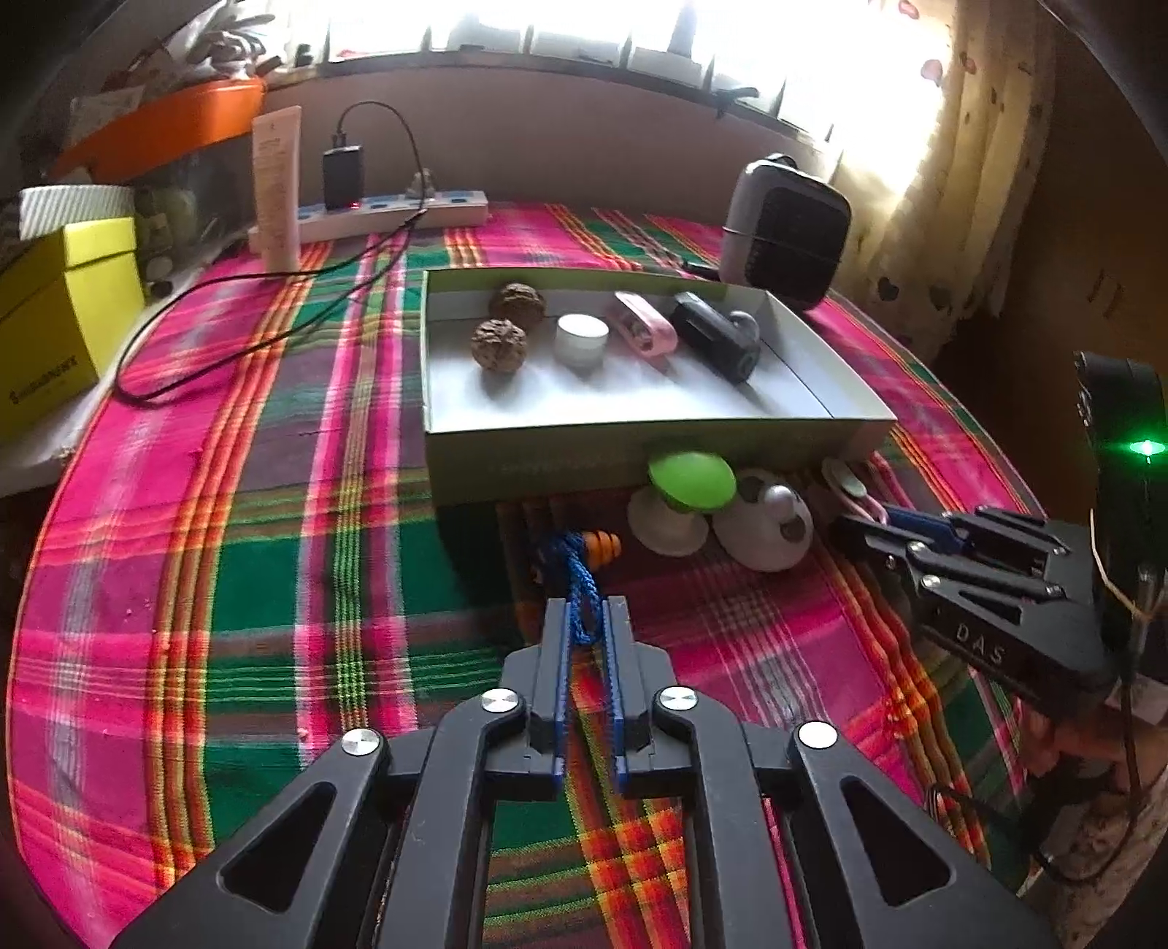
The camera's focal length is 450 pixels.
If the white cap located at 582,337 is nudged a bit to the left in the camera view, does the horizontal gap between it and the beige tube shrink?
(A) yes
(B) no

(A) yes

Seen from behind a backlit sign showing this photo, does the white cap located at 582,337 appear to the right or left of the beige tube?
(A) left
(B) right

(A) left

